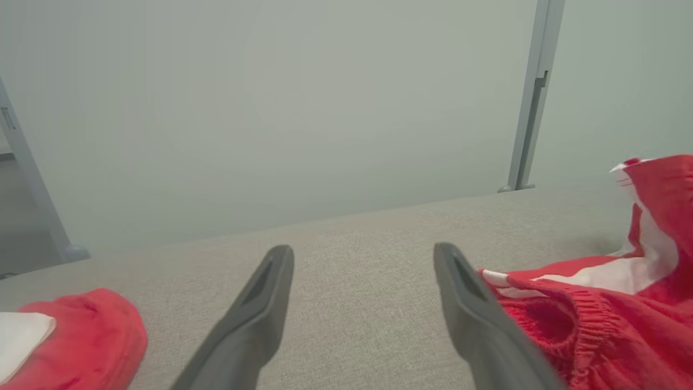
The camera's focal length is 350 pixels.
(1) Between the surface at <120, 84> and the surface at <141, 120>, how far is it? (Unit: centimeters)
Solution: 6.3
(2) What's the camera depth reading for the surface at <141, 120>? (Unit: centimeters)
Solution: 63.3
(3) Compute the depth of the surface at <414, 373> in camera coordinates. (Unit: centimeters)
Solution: 22.0
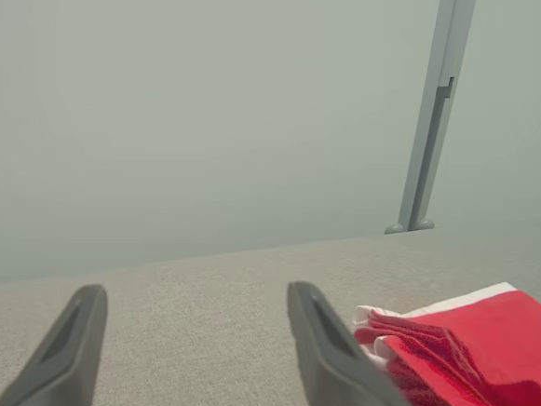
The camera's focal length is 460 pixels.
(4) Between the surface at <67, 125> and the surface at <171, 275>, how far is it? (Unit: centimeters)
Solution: 34.1
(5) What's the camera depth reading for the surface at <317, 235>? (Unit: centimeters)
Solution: 84.9
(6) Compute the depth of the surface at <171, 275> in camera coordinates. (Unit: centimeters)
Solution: 41.8
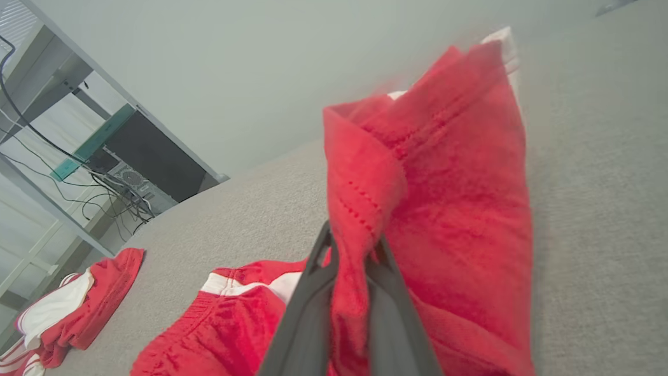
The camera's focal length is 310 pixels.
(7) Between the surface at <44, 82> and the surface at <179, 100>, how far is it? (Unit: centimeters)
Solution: 45.9
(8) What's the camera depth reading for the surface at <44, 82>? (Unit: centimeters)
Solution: 87.6
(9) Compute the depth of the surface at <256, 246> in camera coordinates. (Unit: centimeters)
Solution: 28.9
